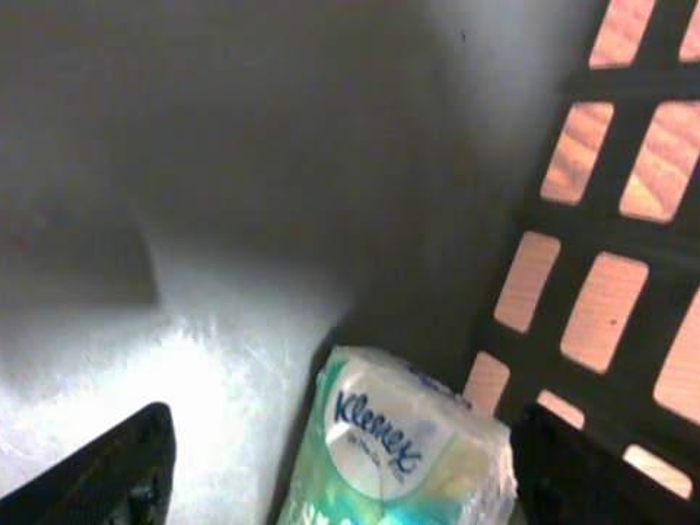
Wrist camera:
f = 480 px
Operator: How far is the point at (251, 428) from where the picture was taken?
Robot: 13.6 cm
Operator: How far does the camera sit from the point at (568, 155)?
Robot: 12.8 cm
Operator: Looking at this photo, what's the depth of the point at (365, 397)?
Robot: 12.2 cm
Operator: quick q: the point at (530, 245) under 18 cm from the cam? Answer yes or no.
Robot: Yes
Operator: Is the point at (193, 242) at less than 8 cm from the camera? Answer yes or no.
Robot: No
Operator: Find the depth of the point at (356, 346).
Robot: 14.1 cm
